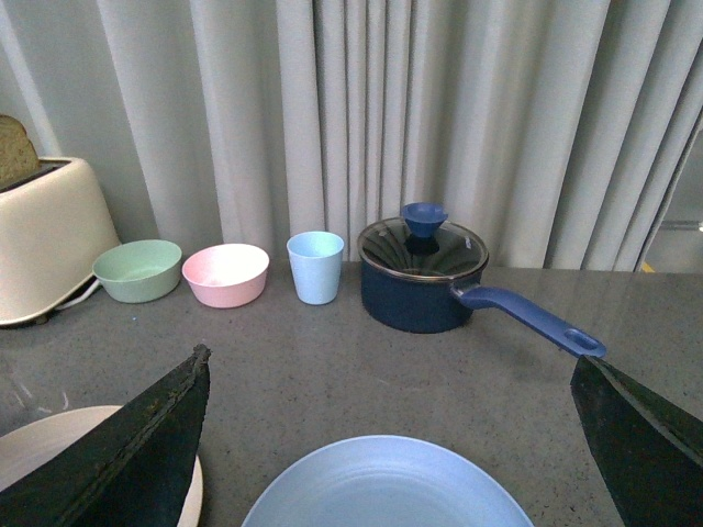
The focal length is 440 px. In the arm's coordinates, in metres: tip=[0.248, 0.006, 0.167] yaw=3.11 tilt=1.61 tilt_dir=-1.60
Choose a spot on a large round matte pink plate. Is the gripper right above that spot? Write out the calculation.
Large round matte pink plate: pixel (28, 447)
Where the gripper would land: below the image
Error right in the image ≈ -0.294 m
Error up in the image ≈ 0.177 m
Image right, in the arm's axes = (cos(yaw), sin(yaw)) = (cos(3.11), sin(3.11)) = (-1.000, 0.032)
Image up, in the arm's axes = (-sin(yaw), cos(yaw)) = (-0.032, -1.000)
Move = error right × image right + error up × image up = -0.294 × (-1.000, 0.032) + 0.177 × (-0.032, -1.000) = (0.288, -0.186) m
Goal = tip + move = (0.248, 0.006) + (0.288, -0.186) = (0.536, -0.180) m
Distance to move = √(0.288² + (-0.186)²) = 0.343 m
Lined up (within 0.02 m)? 0.343 ≥ 0.02, so no
